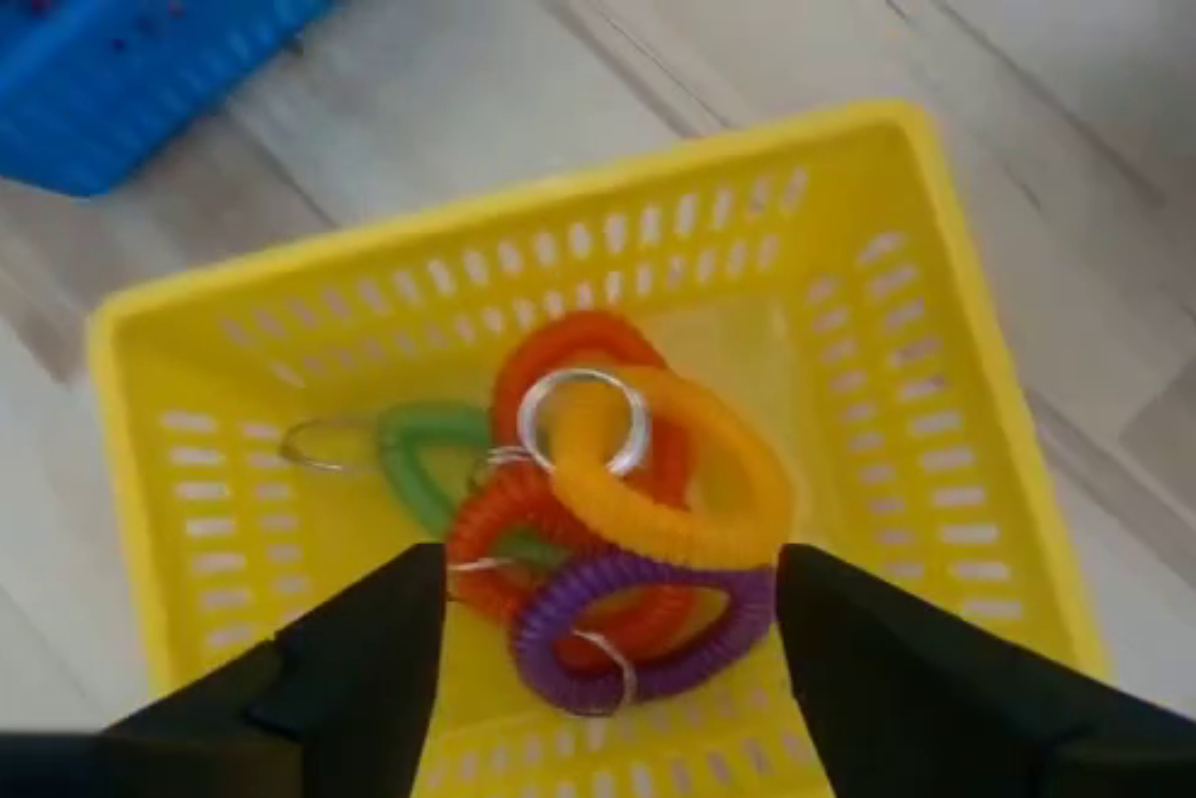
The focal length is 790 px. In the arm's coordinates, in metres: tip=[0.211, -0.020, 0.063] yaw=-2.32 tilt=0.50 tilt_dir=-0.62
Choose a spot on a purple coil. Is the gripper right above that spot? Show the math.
Purple coil: at (593, 578)
Where the gripper would land: (607, 565)
Error right in the image ~ -0.003 m
Error up in the image ~ -0.003 m
Image right, in the arm's axes = (cos(yaw), sin(yaw)) = (cos(-2.32), sin(-2.32)) = (-0.681, -0.732)
Image up, in the arm's axes = (-sin(yaw), cos(yaw)) = (0.732, -0.681)
Move = error right * image right + error up * image up = -0.003 * (-0.681, -0.732) + (-0.003) * (0.732, -0.681) = (0.000, 0.004) m
Goal = tip + move = (0.211, -0.020) + (0.000, 0.004) = (0.211, -0.016) m
Distance to move = sqrt(0.000**2 + 0.004**2) = 0.004 m
Lined up (within 0.02 m)? 0.004 < 0.02, so yes
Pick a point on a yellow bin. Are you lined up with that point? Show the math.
Yellow bin: at (770, 241)
Where the gripper would land: (607, 565)
Error right in the image ~ 0.035 m
Error up in the image ~ 0.068 m
Image right, in the arm's axes = (cos(yaw), sin(yaw)) = (cos(-2.32), sin(-2.32)) = (-0.681, -0.732)
Image up, in the arm's axes = (-sin(yaw), cos(yaw)) = (0.732, -0.681)
Move = error right * image right + error up * image up = 0.035 * (-0.681, -0.732) + 0.068 * (0.732, -0.681) = (0.026, -0.072) m
Goal = tip + move = (0.211, -0.020) + (0.026, -0.072) = (0.237, -0.092) m
Distance to move = sqrt(0.026**2 + (-0.072)**2) = 0.077 m
Lined up (within 0.02 m)? 0.077 >= 0.02, so no
